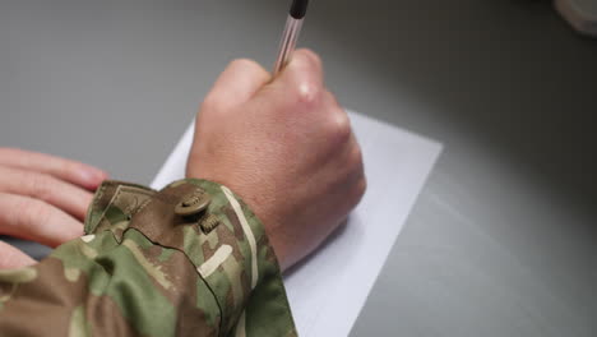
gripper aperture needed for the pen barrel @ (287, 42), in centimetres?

about 0.8 centimetres

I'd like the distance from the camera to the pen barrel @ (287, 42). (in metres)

about 0.412 metres

